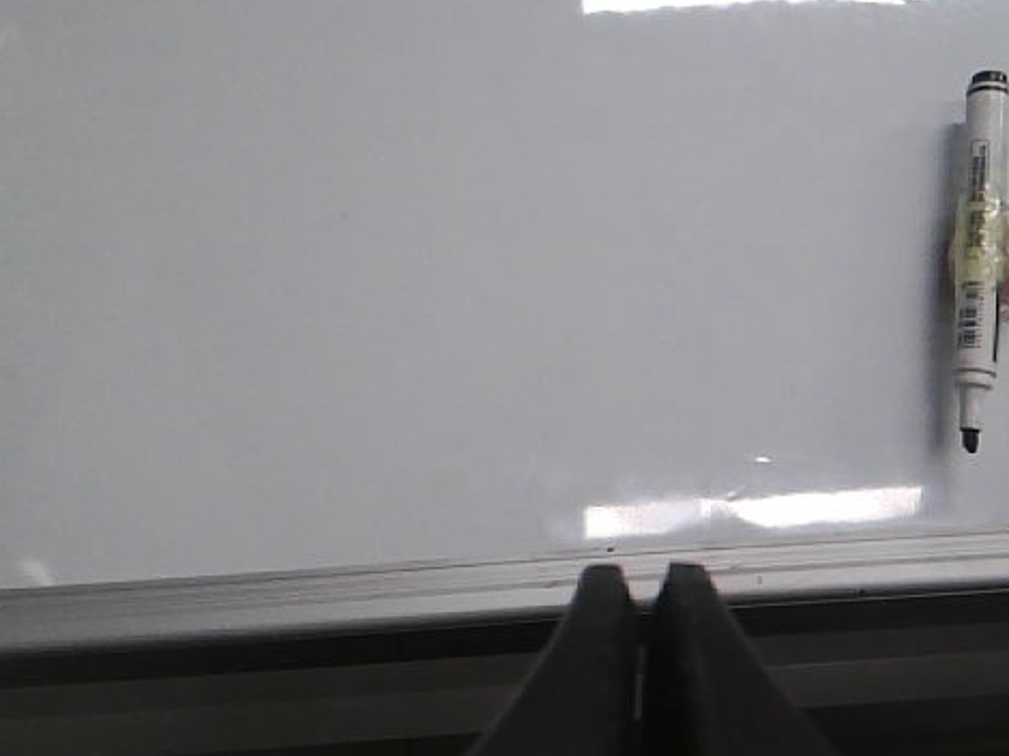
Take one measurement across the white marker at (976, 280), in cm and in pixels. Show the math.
Physical size: about 13.5 cm
Edge pixels: (972, 452), (983, 72)
Size in the image = sqrt((983 - 972)^2 + (452 - 72)^2) = 380 px
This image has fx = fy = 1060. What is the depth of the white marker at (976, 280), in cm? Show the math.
Depth = focal length * physical size / size in the image = 1060 * 13.5 / 380 = 37.7 cm
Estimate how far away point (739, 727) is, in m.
0.081
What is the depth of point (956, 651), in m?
0.372
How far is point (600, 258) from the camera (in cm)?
36.6
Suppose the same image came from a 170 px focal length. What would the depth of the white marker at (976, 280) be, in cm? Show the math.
Depth = focal length * physical size / size in the image = 170 * 13.5 / 380 = 6.0 cm
